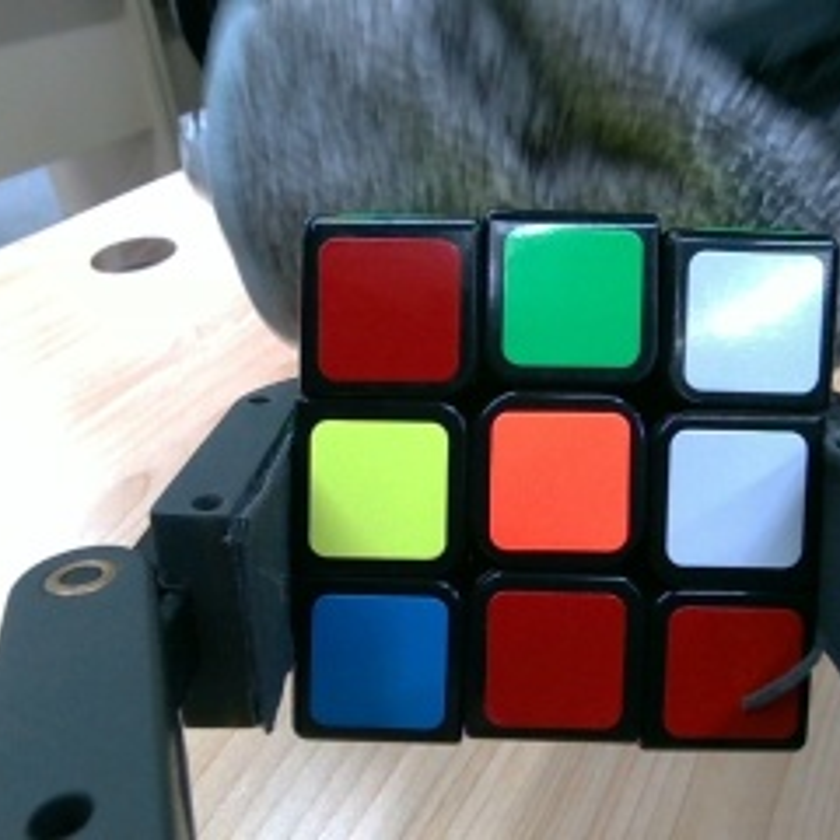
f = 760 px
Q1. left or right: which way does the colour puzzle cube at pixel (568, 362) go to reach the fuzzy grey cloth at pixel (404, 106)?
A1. left

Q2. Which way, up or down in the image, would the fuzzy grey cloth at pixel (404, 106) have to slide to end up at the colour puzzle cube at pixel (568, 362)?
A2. down

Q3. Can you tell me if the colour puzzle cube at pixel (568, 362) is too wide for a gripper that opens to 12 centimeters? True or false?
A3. false

